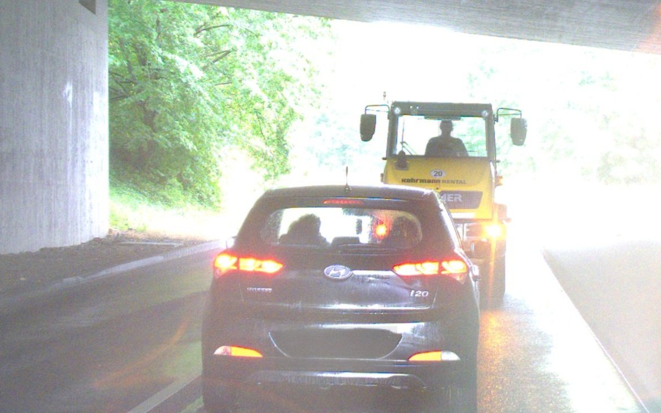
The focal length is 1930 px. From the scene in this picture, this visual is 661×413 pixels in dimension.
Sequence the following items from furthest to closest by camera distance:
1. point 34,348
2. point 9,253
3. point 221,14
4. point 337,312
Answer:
point 221,14, point 9,253, point 34,348, point 337,312

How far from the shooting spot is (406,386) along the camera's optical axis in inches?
443

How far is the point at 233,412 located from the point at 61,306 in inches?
424

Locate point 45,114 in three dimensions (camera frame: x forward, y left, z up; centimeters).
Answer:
(3376, 494, 159)

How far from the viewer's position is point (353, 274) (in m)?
11.3

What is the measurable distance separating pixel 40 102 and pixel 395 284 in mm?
22755

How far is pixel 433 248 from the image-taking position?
1128 cm

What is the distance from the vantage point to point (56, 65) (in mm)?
34426

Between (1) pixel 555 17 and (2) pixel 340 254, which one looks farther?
(1) pixel 555 17

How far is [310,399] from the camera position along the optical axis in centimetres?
1122

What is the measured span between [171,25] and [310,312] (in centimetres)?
3454

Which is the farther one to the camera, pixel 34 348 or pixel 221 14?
pixel 221 14

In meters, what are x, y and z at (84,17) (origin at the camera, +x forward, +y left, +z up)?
(36.77, 4.66, 3.56)

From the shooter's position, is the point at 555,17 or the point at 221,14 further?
the point at 221,14

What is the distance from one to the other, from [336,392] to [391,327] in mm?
492

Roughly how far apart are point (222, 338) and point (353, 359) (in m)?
0.77

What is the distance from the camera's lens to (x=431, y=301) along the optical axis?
11199 millimetres

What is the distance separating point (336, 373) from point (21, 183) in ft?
70.6

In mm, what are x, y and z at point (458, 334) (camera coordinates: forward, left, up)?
(11212, -747, -740)

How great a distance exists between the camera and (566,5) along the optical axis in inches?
1548

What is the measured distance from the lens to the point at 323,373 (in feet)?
36.9

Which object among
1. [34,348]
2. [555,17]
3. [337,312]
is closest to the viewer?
[337,312]

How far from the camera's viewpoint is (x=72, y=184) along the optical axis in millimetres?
35826
